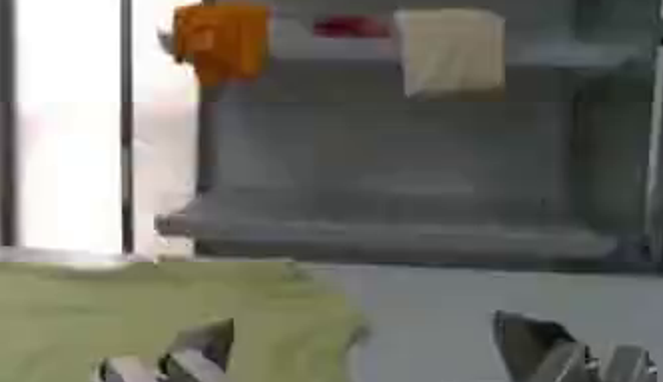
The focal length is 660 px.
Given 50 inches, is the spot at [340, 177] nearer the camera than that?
no
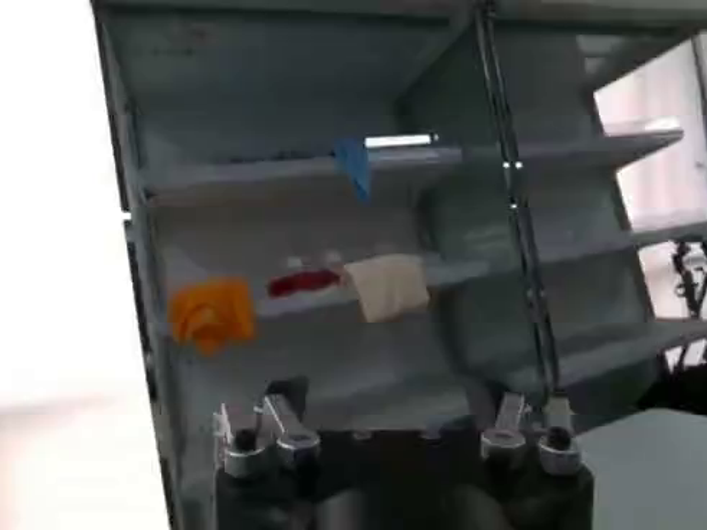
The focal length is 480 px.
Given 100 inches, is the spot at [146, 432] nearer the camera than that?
yes
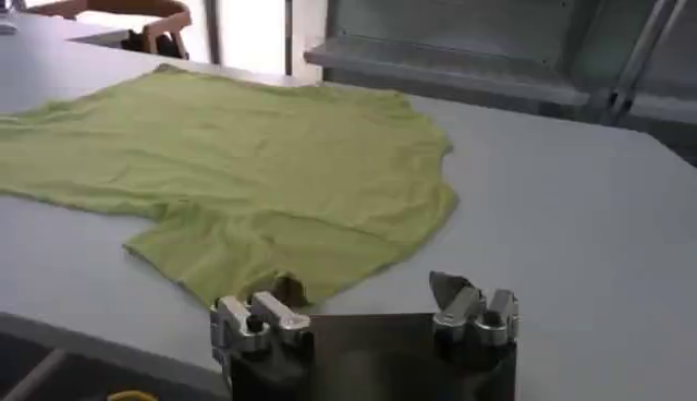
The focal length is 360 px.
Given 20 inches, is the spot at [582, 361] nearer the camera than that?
yes
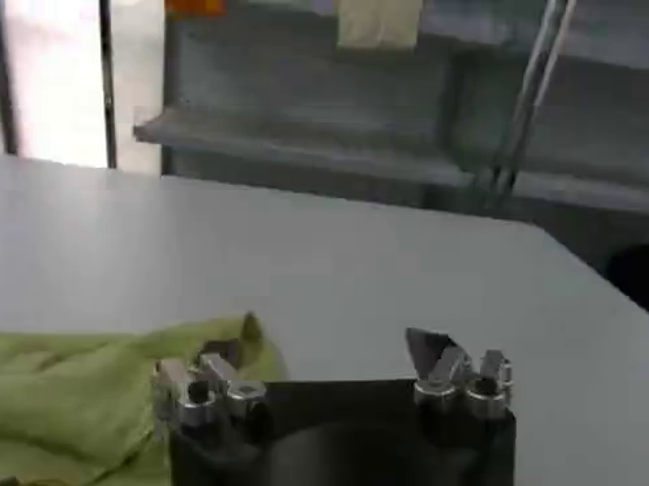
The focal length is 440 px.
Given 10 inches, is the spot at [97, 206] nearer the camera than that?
no
